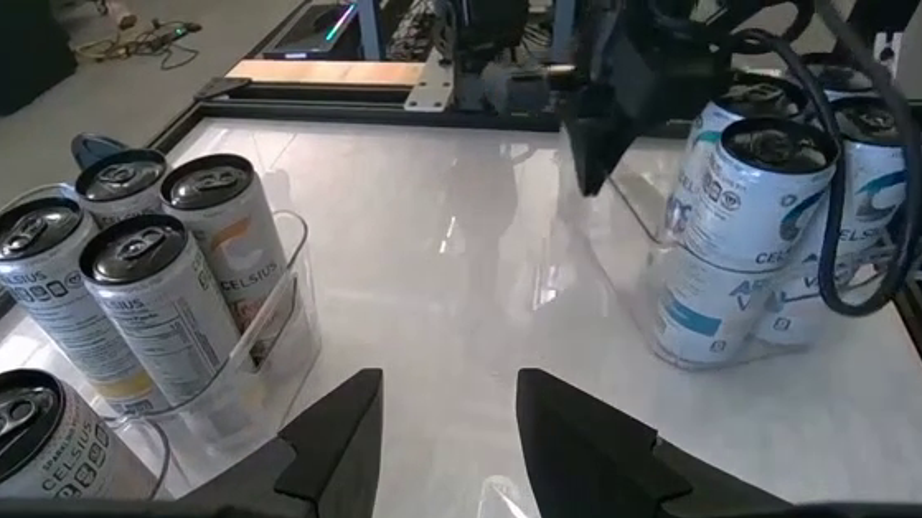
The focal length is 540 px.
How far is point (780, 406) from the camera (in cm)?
35.2
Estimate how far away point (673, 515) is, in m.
0.056
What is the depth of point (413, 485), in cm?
33.9
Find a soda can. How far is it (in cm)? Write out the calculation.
Position in the image: (117, 183)
Endpoints: (82, 199), (164, 174)
Apparent size = √((164 − 82)² + (199 − 174)²) = 86 px
Real size ≈ 4.8 cm
Distance from the camera = focal length × real size ÷ apparent size = 540 × 4.8 ÷ 86 = 30.1 cm
